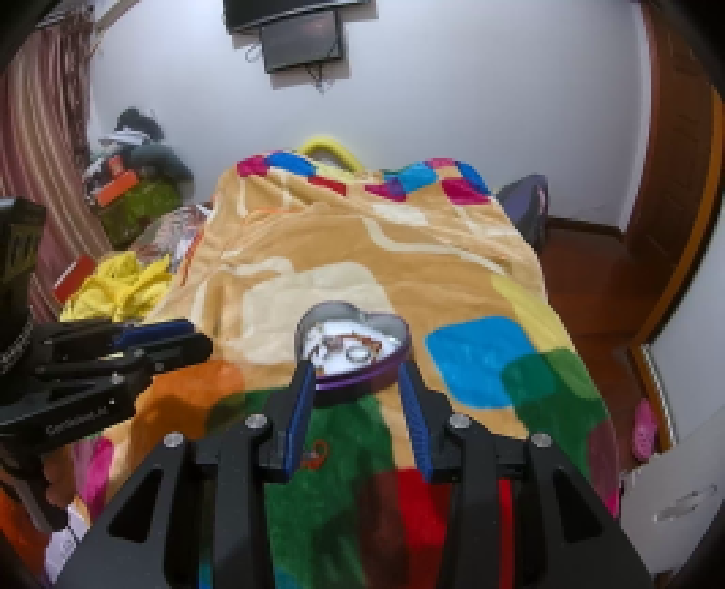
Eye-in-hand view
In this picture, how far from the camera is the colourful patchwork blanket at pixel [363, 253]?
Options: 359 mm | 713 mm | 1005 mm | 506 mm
359 mm
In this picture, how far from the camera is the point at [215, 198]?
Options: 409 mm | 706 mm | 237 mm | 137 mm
706 mm
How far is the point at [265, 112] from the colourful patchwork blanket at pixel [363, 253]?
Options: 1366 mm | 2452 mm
1366 mm
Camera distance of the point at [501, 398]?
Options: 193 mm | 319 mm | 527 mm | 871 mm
193 mm
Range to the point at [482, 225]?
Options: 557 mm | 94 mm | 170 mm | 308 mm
557 mm
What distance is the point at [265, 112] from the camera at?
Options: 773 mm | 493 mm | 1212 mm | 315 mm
1212 mm
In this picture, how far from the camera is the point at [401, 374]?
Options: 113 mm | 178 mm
113 mm
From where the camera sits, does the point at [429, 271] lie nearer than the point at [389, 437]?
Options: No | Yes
No
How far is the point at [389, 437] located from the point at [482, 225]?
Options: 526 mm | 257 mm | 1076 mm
526 mm
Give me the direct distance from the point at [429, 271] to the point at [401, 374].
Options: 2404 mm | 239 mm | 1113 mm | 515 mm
239 mm
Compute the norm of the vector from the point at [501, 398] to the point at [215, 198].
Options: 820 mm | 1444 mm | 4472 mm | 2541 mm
820 mm
